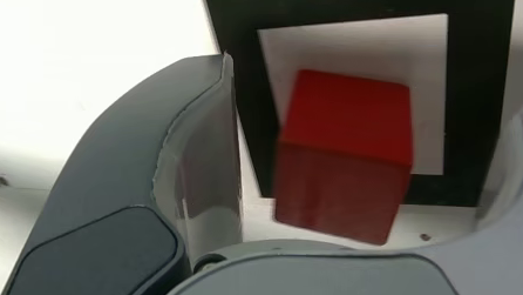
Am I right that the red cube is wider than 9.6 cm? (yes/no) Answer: No.
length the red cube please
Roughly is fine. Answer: 5 cm.
